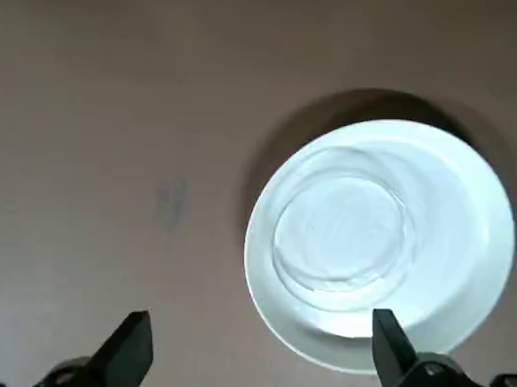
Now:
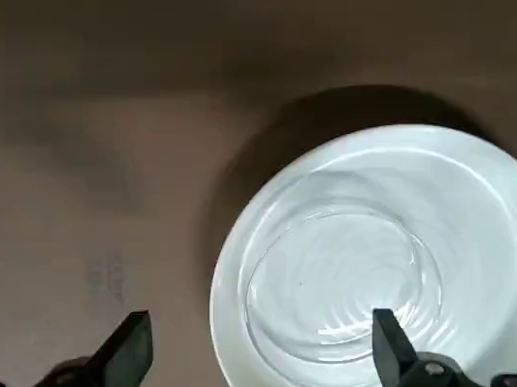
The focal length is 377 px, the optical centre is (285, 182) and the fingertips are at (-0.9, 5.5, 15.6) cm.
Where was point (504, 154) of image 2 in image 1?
[471, 149]
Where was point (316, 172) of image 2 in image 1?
[336, 146]
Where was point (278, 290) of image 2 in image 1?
[295, 232]
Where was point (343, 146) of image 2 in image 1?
[358, 130]
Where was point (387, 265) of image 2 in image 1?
[379, 226]
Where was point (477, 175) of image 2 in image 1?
[450, 164]
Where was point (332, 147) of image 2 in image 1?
[349, 130]
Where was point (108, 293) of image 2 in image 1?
[172, 212]
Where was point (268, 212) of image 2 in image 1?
[297, 171]
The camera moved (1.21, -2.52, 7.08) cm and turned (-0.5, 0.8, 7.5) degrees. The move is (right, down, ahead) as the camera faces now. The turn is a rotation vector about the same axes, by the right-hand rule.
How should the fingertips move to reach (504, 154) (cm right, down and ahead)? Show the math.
Match in image 1: (471, 149)
Lens distortion: small
Corrected for the turn = (471, 149) rotated by (0.5, -0.8, -7.5) degrees = (459, 122)
Shift in x = 459 - 504 = -45 px
Pixels from centre = 459 - 285 = 174 px
Depth = (focal length × move right - pixels from centre × move ahead) / shift = (377 × 1.21 - 174 × 7.08) / (-45) = (456.17 - 1231.92) / (-45) = -775.75 / (-45) = 17.2 cm
Right of the camera = (x - centre x) × depth / focal length = (504 - 285) × 17.2 / 377 = 10.0 cm
Down from the camera = (y - centre y) × depth / focal length = (154 - 182) × 17.2 / 377 = -1.3 cm
Offset = (right, down, depth) - fingertips = (10.0, -1.3, 17.2) - (-0.9, 5.5, 15.6) = (10.9, -6.8, 1.6) cm
Between the fingers? no
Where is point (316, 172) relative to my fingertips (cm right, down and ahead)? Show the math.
Match in image 1: (336, 146)
Lens distortion: small
Corrected for the turn = (336, 146) rotated by (0.5, -0.8, -7.5) degrees = (325, 137)
Shift in y = 137 - 172 = -35 px
Pixels from centre = 137 - 182 = -45 px
Depth = (focal length × move down - pixels from centre × move ahead) / shift = (377 × (-2.52) - (-45) × 7.08) / (-35) = (-950.04 - (-318.6)) / (-35) = -631.44 / (-35) = 18.0 cm
Right of the camera = (x - centre x) × depth / focal length = (316 - 285) × 18.0 / 377 = 1.5 cm
Down from the camera = (y - centre y) × depth / focal length = (172 - 182) × 18.0 / 377 = -0.5 cm
Offset = (right, down, depth) - fingertips = (1.5, -0.5, 18.0) - (-0.9, 5.5, 15.6) = (2.4, -6.0, 2.4) cm
Between the fingers? no
